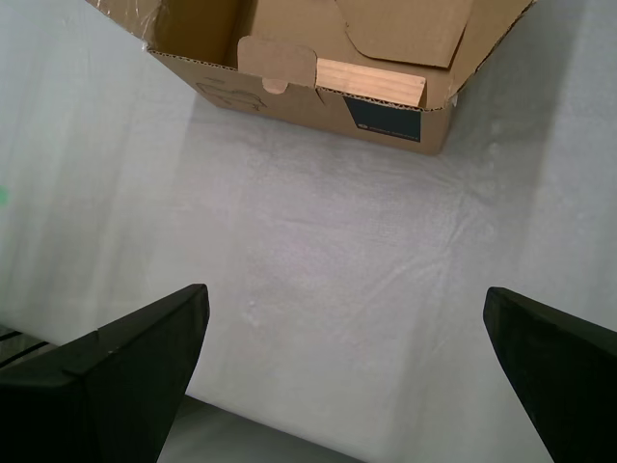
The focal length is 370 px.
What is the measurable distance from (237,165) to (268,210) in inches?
2.21

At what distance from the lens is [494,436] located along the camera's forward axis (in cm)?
27.7

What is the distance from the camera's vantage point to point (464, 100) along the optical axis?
307mm

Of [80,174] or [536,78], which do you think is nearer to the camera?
[536,78]

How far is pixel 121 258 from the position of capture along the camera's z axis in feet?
1.258

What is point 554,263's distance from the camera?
0.278m

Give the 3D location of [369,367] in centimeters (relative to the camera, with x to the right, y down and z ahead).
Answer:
(4.5, 11.1, 30.8)

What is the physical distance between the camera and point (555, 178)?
0.283m

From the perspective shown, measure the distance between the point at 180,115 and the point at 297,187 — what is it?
0.151m

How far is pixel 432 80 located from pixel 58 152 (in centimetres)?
40.4

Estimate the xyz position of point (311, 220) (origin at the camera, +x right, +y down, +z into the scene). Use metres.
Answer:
(-0.003, -0.012, 0.335)

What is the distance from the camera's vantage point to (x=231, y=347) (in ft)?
1.123

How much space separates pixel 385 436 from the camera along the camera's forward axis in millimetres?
299

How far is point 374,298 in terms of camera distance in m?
0.313

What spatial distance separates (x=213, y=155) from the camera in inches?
14.47

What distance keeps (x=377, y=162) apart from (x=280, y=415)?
9.33 inches

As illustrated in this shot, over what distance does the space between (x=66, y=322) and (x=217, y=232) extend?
0.201 m

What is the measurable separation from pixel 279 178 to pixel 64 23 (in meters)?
0.334

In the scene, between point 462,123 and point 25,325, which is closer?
point 462,123

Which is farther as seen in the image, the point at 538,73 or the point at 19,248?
the point at 19,248

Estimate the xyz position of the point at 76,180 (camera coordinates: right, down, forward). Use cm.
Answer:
(-26.2, -5.8, 40.7)
